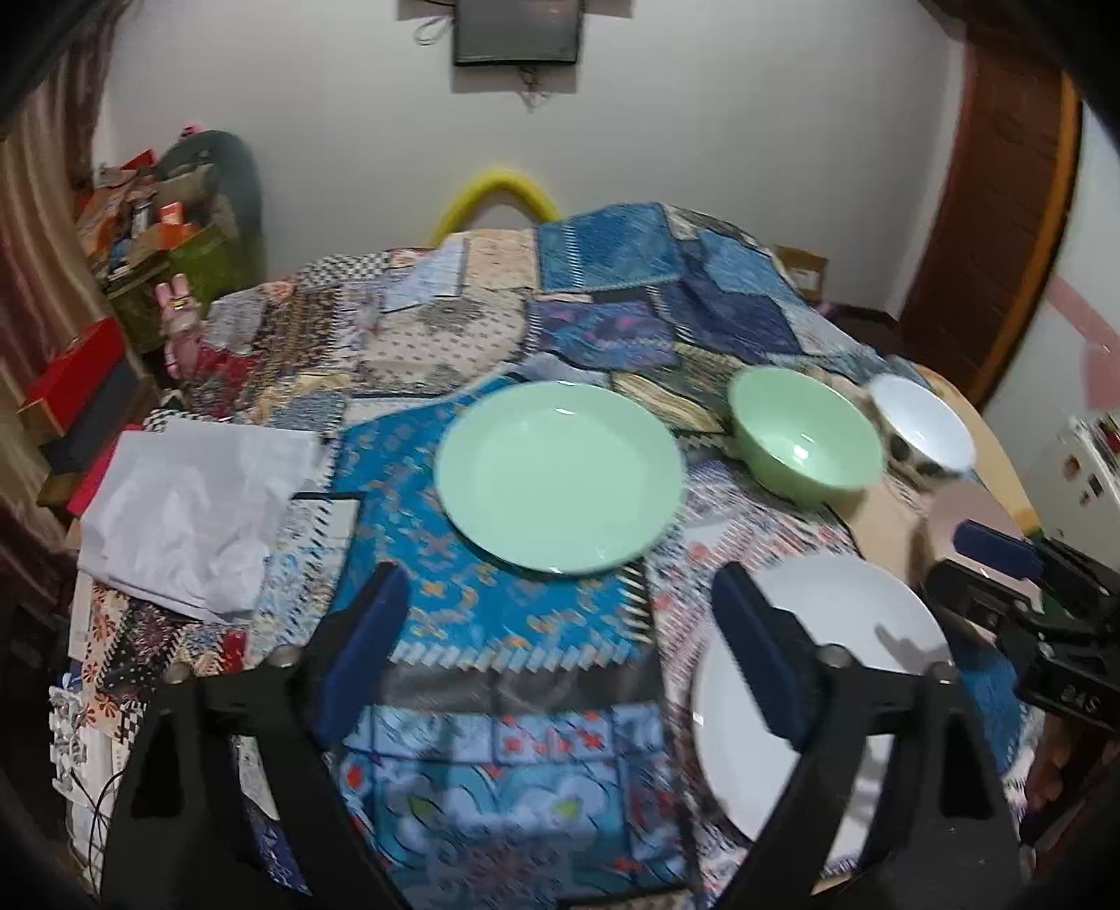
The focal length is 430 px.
width check, the pale green plate @ (565, 478) vs 0.1 m: is it wider
A: No B: Yes
Answer: B
How far from the pale green plate @ (565, 478) is the white round plate @ (845, 601)?
A: 0.222 m B: 0.144 m C: 0.094 m D: 0.061 m
Answer: A
Estimate the camera's range to the pale green bowl.
A: 0.349 m B: 0.578 m
Answer: A
